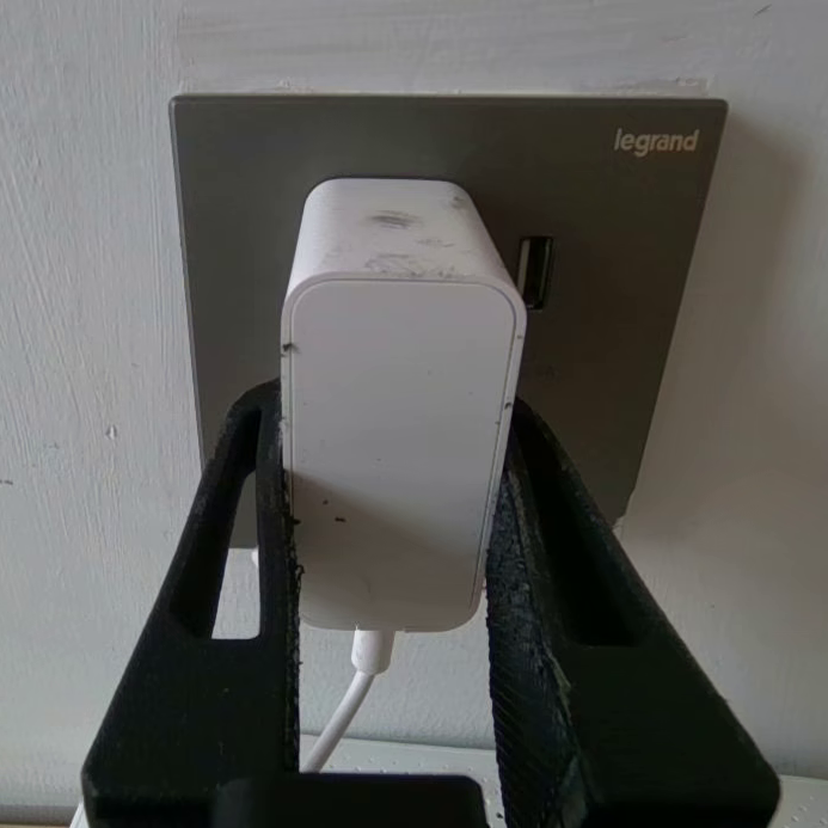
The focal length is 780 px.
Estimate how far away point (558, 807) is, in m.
0.073
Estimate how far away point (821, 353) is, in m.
0.148
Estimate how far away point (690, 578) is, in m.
0.178
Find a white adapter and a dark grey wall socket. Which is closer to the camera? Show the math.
White adapter: pixel (400, 408), depth ≈ 10.2 cm
Dark grey wall socket: pixel (625, 240), depth ≈ 13.1 cm
Comparison: 10.2 < 13.1
Answer: white adapter
